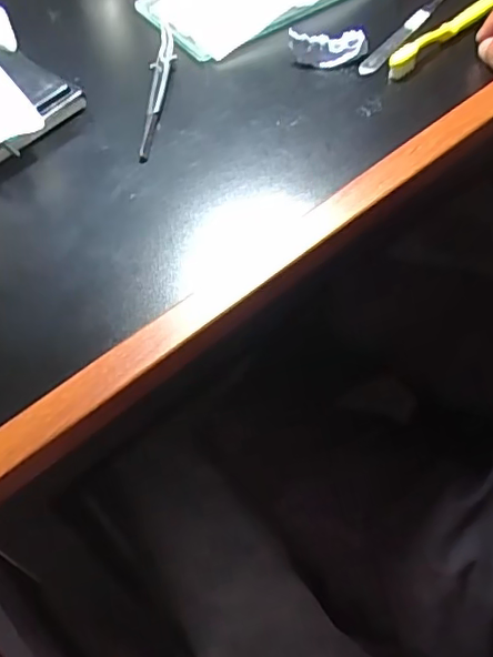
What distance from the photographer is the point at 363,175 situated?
0.41m

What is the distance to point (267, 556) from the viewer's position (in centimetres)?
105.1

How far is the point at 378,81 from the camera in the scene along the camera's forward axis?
0.47 metres

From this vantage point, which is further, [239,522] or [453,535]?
[239,522]

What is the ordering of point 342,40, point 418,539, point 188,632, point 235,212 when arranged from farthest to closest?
1. point 188,632
2. point 418,539
3. point 342,40
4. point 235,212

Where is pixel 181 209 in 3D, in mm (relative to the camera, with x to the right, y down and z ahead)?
(-41, -74, 399)

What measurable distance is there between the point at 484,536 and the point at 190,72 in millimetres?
431

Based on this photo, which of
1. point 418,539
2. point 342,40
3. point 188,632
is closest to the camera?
point 342,40

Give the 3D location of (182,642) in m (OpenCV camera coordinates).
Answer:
(-0.102, 0.500, 0.978)

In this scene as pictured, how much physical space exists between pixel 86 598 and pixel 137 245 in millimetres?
771

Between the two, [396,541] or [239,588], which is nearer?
[396,541]

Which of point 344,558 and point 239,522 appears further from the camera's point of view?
point 239,522

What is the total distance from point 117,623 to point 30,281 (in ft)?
2.53

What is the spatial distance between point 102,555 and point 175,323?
76.6 cm

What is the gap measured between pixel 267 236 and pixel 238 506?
0.78m

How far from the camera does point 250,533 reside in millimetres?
1061

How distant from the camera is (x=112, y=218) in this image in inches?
15.80

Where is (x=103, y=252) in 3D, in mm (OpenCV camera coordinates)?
(-86, -46, 385)

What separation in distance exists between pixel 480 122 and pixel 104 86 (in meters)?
0.27

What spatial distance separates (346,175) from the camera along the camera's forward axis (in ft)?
1.34

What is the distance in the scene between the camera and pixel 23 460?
308mm

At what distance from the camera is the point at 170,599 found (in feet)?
3.29

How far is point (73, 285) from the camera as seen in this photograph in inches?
14.72
